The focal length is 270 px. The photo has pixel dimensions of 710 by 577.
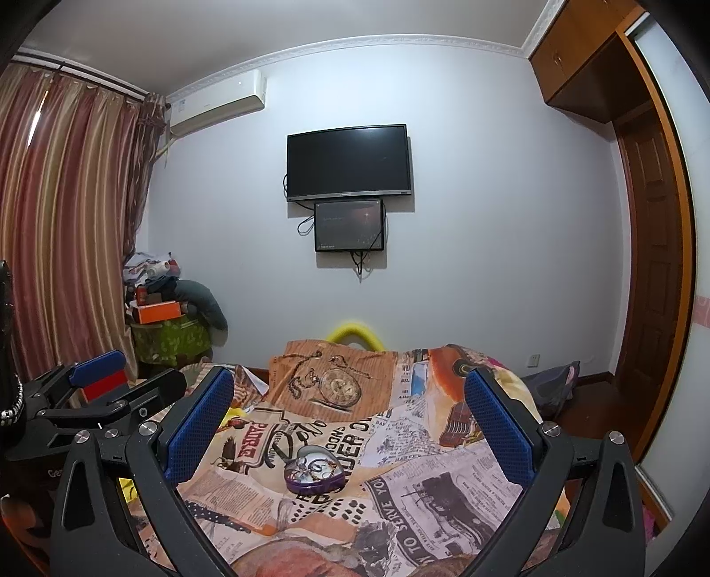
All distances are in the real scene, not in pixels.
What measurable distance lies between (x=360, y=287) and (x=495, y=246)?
849 mm

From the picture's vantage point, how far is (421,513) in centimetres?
27.8

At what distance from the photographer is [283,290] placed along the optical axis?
5.578 ft

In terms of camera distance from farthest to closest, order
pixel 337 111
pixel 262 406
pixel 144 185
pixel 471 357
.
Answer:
pixel 144 185 > pixel 337 111 > pixel 471 357 > pixel 262 406

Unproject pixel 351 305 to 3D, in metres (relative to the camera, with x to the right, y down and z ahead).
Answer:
(0.033, 0.073, 1.639)

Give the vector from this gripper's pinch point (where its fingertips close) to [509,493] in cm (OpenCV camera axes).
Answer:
(26.0, 28.3, 16.2)

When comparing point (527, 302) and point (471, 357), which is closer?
point (471, 357)

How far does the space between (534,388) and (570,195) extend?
1.248 metres

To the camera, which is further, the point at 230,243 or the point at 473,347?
the point at 230,243

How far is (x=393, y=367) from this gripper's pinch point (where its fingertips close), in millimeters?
863

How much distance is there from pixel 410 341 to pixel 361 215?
2.593 feet

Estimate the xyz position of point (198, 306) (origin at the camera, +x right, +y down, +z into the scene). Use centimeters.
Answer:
(-96.2, 8.3, 160.1)

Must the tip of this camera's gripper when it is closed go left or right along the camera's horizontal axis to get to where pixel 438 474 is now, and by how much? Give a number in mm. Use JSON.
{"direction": "right", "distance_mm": 151}

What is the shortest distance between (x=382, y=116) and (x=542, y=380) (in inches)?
73.12

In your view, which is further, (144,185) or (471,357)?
(144,185)

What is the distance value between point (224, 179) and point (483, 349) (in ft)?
6.742

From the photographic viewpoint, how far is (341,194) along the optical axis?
1483 mm

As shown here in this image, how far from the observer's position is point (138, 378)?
1.435 meters

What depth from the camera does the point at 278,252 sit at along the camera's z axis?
167.0 centimetres

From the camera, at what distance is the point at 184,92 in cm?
155.5

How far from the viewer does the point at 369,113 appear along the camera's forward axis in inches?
56.36

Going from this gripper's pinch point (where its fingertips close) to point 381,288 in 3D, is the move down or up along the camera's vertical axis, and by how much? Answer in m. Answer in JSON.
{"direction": "up", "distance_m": 0.066}

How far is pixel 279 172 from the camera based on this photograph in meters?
1.590

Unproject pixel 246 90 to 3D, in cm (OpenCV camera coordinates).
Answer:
(-67.2, -137.5, 139.3)

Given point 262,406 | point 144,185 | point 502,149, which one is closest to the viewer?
point 262,406

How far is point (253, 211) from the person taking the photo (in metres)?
1.658

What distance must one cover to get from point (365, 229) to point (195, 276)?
127.6 centimetres
